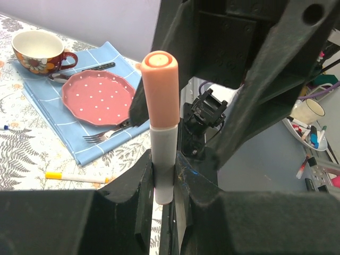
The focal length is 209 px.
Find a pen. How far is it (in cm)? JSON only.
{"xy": [162, 159], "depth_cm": 11.7}
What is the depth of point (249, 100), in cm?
9.6
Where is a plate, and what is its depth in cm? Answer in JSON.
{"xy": [98, 95], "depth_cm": 56.6}
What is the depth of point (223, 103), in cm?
49.9
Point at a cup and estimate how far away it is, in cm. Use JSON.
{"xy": [37, 58], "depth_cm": 47.7}
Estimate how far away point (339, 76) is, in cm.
230.4
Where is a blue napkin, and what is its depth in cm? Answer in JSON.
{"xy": [48, 101], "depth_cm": 50.5}
